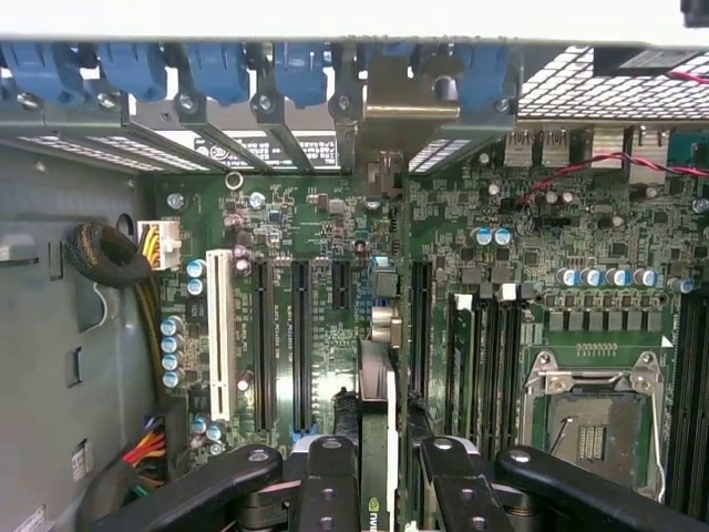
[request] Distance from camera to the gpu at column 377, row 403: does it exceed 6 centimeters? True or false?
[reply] true
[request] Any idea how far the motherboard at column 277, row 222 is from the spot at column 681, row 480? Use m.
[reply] approx. 0.261 meters
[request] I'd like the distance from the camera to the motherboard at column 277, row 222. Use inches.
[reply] approx. 8.8 inches
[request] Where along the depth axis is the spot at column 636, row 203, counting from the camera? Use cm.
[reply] approx. 22.4 centimeters
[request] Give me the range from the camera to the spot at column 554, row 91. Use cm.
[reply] approx. 14.8 centimeters
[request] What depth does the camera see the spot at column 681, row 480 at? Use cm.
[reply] approx. 23.8 centimeters
